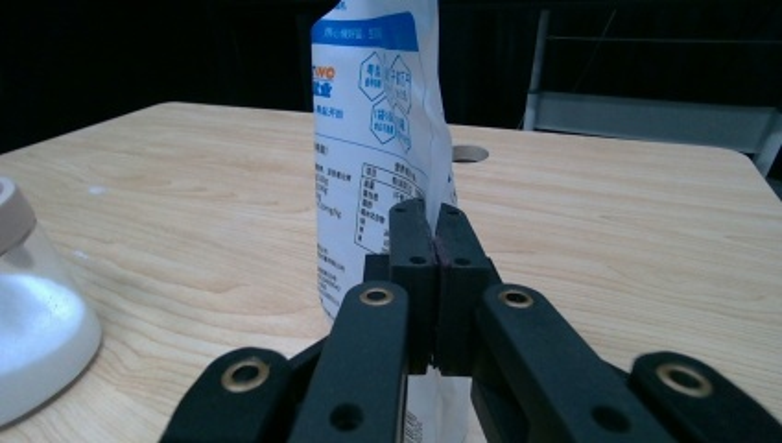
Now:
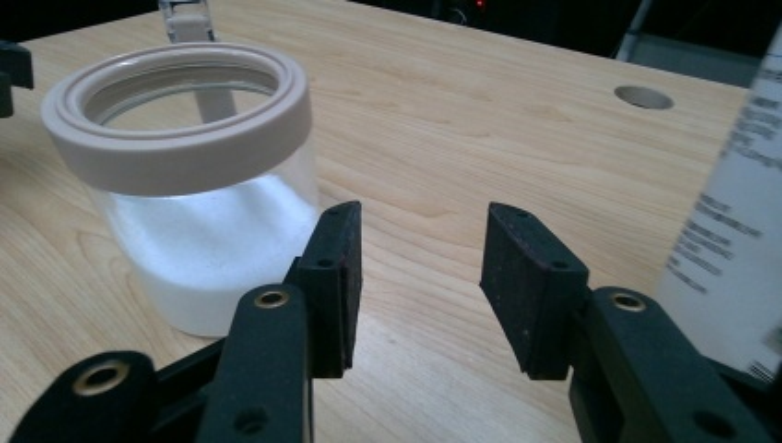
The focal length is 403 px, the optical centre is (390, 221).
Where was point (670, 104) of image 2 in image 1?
[485, 156]
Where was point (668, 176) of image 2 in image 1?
hidden
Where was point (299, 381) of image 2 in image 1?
on the gripper
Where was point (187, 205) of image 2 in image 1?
out of view
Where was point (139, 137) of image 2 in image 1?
out of view
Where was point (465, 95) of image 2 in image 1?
[302, 176]
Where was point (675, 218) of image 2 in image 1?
hidden
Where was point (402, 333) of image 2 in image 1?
[147, 404]
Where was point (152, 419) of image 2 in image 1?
on the gripper
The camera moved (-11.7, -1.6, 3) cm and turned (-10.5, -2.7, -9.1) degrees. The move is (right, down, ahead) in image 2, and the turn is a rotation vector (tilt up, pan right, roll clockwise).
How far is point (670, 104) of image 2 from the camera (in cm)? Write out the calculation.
Match in image 1: (485, 156)
Lens distortion: small
Without the rotation = (485, 156) rotated by (10.5, 2.7, 9.1) degrees = (526, 95)
Parallax in x = 526 − 670 = -144 px
Pixels from centre = 526 − 390 = 136 px
Depth = (focal length × move right − pixels from centre × move ahead) / parallax = (403 × (-11.7) − 136 × 3) / (-144) = (-4715.1 − 408) / (-144) = -5123.1 / (-144) = 35.6 cm
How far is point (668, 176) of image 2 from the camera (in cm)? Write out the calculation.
Match in image 1: hidden, so can't triangulate
Depth ≈ 26.5 cm
